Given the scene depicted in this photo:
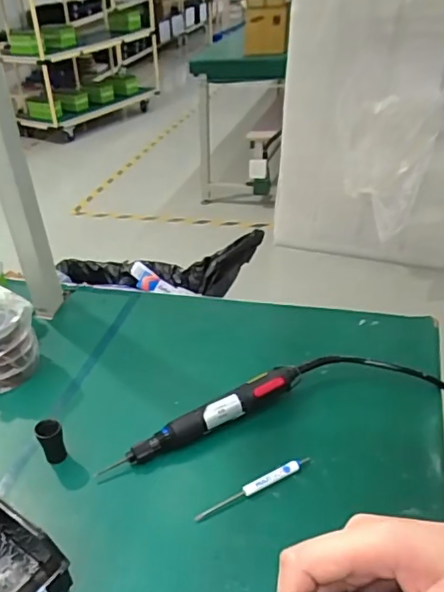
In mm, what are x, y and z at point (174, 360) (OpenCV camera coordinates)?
(-72, 100, 788)

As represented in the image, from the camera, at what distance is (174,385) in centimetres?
74.4

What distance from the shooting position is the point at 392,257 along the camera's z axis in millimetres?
2689

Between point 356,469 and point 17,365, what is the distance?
482 mm

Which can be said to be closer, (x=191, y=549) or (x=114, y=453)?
(x=191, y=549)

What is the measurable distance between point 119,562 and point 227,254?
817 millimetres

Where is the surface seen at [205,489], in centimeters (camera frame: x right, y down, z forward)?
(-1.9, 22.1, 58.7)

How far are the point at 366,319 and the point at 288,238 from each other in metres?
1.921

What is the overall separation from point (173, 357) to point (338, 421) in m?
0.250

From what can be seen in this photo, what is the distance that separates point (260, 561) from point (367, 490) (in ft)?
0.495

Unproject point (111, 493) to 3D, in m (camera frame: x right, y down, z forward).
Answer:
(-0.128, 0.232, 0.586)

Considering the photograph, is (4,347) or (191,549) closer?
(191,549)

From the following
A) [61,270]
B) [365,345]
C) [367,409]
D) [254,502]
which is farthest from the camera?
[61,270]

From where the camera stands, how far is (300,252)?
2.800 m

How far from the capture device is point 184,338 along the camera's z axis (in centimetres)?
83.5

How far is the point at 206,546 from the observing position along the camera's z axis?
53.0 cm

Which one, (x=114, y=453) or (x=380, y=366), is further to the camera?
(x=380, y=366)

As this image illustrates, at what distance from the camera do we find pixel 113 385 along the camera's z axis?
2.516 feet

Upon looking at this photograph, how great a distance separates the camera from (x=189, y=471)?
60.4 cm

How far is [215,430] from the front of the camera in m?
0.661

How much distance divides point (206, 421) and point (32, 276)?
0.435 m

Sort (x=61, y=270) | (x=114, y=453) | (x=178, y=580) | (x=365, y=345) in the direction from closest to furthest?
(x=178, y=580), (x=114, y=453), (x=365, y=345), (x=61, y=270)

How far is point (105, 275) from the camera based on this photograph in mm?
1411
